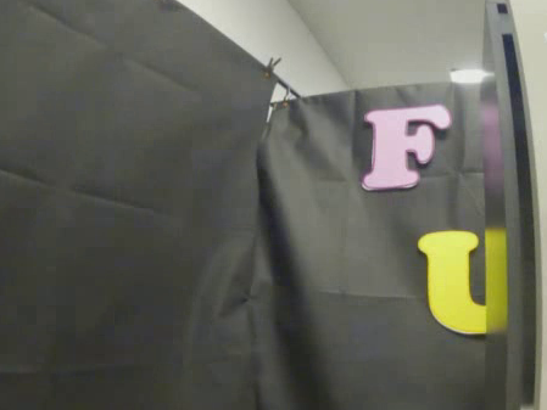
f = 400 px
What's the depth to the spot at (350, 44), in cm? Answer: 338.8cm or so.
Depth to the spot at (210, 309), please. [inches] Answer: 39.5in or so.
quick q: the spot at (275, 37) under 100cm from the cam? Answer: No
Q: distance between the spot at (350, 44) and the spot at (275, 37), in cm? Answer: I get 93.6cm.
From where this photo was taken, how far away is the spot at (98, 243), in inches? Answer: Looks like 32.4in.
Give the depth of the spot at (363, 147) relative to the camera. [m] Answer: Its depth is about 1.286m.
